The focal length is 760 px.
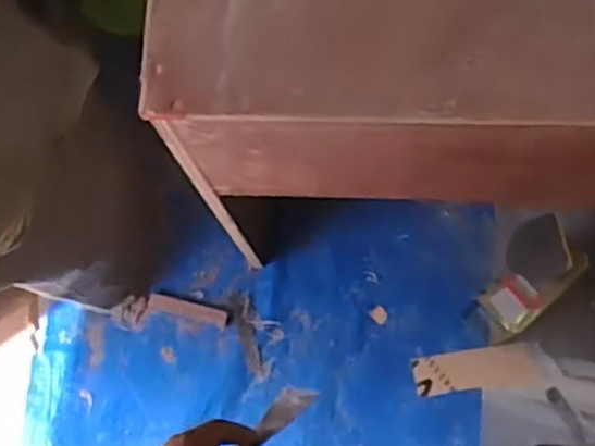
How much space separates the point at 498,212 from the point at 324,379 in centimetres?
43.8

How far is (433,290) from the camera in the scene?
138.6 centimetres

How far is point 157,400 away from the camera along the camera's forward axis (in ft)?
4.559

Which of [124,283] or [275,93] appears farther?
[124,283]

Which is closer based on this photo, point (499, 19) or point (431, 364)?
point (499, 19)

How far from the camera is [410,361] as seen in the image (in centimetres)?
136.6

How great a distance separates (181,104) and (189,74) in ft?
0.093

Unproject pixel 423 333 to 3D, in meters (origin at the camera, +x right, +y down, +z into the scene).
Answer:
(0.230, 0.201, 1.378)

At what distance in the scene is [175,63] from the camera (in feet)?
2.251

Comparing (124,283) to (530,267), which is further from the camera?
(124,283)

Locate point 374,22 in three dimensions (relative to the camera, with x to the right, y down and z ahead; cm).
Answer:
(7.0, -18.3, 69.1)

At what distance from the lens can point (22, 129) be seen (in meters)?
1.008

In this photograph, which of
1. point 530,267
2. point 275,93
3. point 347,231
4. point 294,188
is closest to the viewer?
point 275,93

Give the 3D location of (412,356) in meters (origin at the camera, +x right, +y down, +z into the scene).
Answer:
(0.208, 0.241, 1.369)

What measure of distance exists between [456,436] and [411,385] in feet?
0.379

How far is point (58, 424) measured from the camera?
4.486 feet

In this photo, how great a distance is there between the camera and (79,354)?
4.615 ft

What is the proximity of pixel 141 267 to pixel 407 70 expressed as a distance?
0.850 m

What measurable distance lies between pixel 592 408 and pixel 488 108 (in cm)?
87.3

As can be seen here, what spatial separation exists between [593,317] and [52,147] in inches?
39.27

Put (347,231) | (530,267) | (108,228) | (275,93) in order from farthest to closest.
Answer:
(347,231) > (108,228) > (530,267) > (275,93)

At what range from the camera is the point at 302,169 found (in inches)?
34.62

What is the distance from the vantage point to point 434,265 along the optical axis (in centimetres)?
139.3
